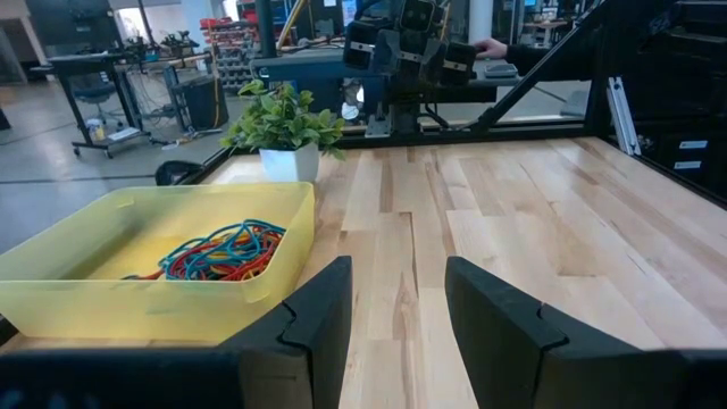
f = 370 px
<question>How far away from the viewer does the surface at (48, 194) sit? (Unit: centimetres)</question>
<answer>I'd say 216.6 cm.</answer>
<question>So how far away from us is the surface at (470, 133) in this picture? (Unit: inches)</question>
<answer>Approximately 20.9 in.</answer>
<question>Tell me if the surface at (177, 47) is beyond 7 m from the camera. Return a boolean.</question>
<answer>False</answer>
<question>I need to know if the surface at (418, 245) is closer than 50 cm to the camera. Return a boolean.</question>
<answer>True</answer>
